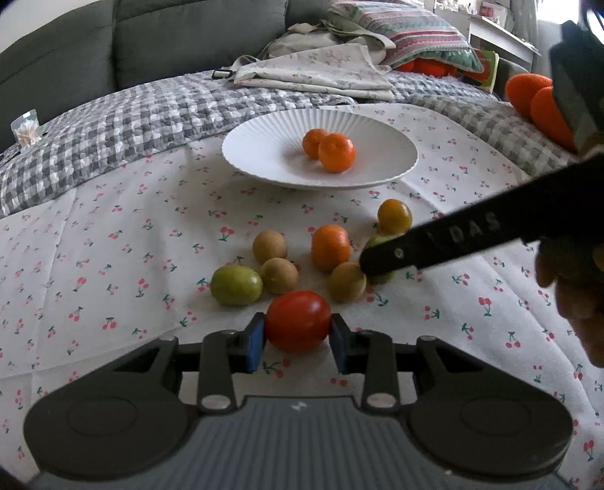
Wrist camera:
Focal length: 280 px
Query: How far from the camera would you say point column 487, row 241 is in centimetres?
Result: 9 cm
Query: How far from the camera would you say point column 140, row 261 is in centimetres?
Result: 22 cm
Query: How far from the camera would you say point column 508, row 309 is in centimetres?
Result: 17 cm
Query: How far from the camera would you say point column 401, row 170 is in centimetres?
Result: 25 cm
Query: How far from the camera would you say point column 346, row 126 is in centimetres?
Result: 34 cm
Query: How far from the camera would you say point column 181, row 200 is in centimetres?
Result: 27 cm
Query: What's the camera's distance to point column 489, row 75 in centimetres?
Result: 57 cm
